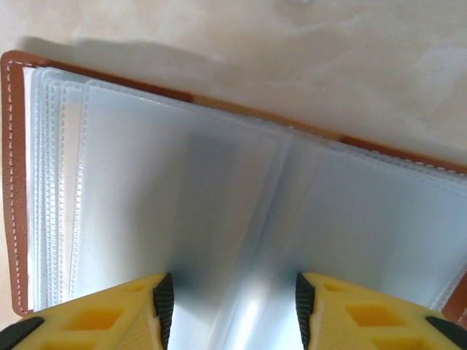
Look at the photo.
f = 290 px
The along-axis distance from the fingertips to the brown card holder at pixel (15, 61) works out to 2.9 centimeters.
Getting the TCP in line with the brown card holder takes 6.9 centimeters to the left and 6.7 centimeters up.
